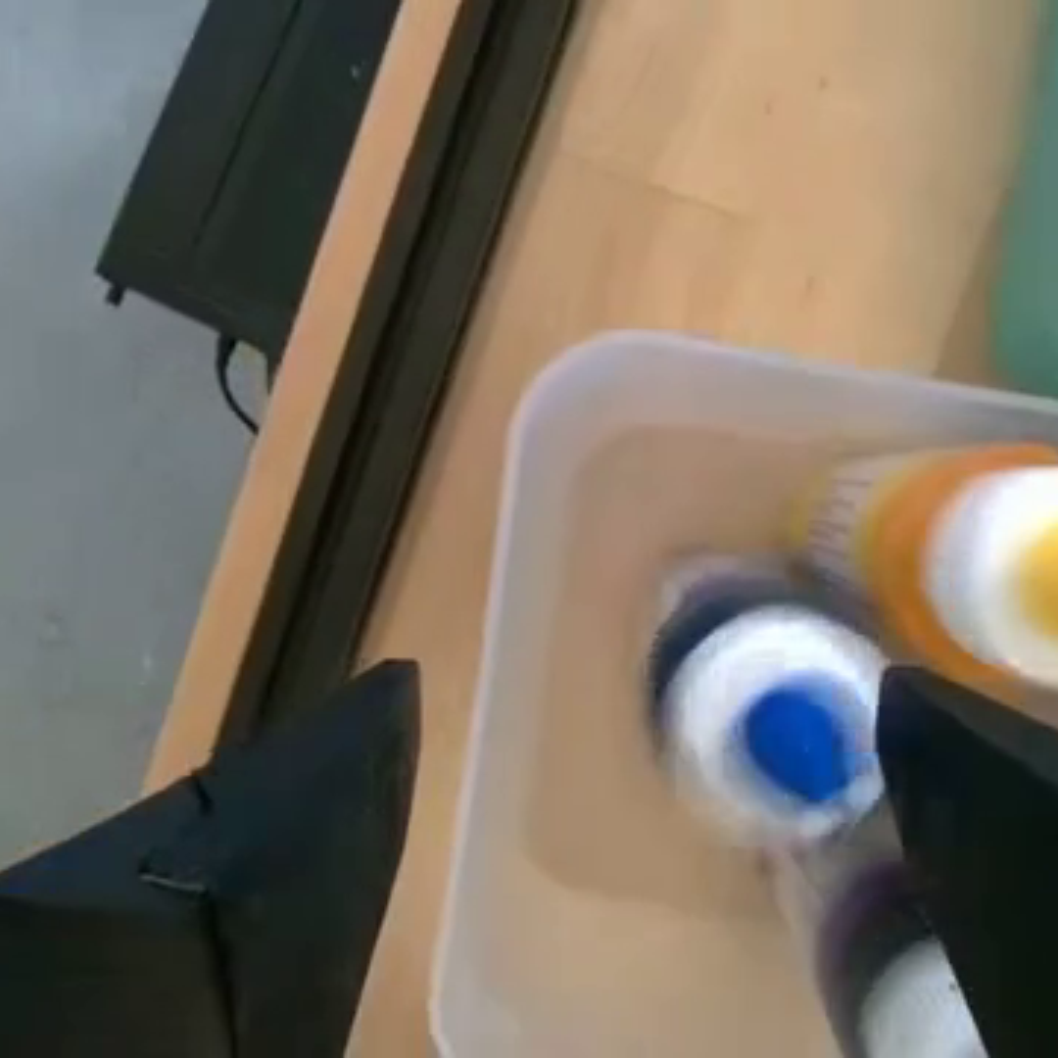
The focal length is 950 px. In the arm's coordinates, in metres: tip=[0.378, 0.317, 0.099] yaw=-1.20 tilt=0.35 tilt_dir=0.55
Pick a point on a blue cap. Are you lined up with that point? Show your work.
Blue cap: pixel (806, 753)
Going straight down, the gripper lands at: (643, 683)
Offset right in the image ≈ 0.018 m
Offset up in the image ≈ -0.006 m
Image right, in the arm's axes = (cos(yaw), sin(yaw)) = (cos(-1.20), sin(-1.20)) = (0.362, -0.932)
Image up, in the arm's axes = (-sin(yaw), cos(yaw)) = (0.932, 0.362)
Move = offset right × image right + offset up × image up = 0.018 × (0.362, -0.932) + (-0.006) × (0.932, 0.362) = (0.001, -0.019) m
Goal = tip + move = (0.378, 0.317) + (0.001, -0.019) = (0.379, 0.298) m
Distance to move = √(0.001² + (-0.019)²) = 0.019 m
Lined up (within 0.02 m)? 0.019 < 0.02, so yes
